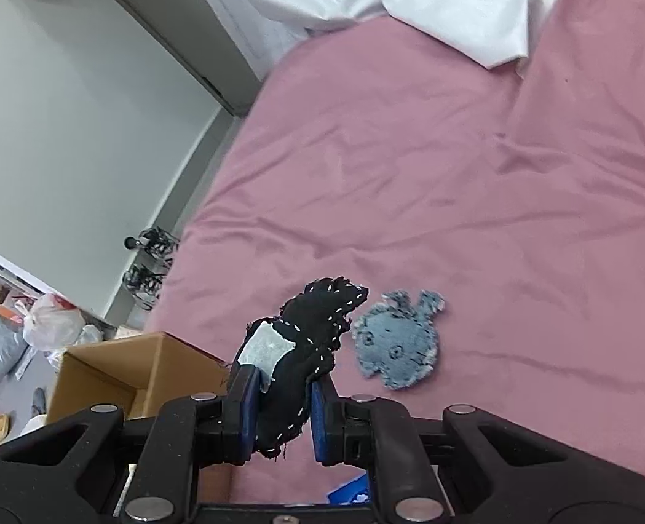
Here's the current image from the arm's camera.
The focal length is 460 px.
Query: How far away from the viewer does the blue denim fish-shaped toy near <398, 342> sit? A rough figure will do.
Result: 11 inches or so.
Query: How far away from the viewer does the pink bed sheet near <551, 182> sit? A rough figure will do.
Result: 12 inches or so.
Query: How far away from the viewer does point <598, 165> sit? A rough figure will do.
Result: 11 inches or so.
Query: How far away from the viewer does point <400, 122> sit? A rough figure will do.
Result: 17 inches or so.
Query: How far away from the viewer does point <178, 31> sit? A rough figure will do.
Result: 54 inches or so.
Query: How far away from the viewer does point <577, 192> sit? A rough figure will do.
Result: 11 inches or so.
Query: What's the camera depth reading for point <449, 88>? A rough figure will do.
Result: Estimated at 16 inches.
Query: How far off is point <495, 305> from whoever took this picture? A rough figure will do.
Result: Roughly 11 inches.
